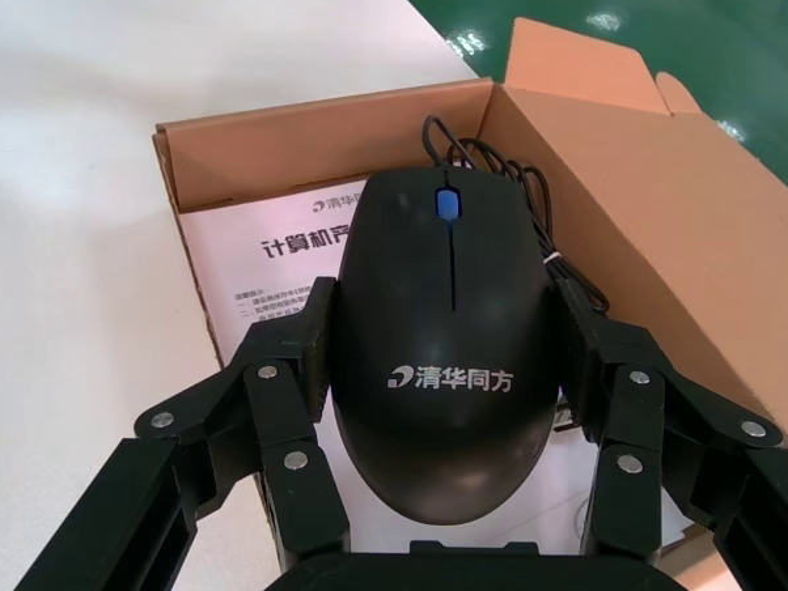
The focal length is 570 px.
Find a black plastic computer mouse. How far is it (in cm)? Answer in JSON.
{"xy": [444, 369], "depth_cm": 12.5}
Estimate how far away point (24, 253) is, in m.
0.25
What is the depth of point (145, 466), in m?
0.09
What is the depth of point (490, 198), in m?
0.15
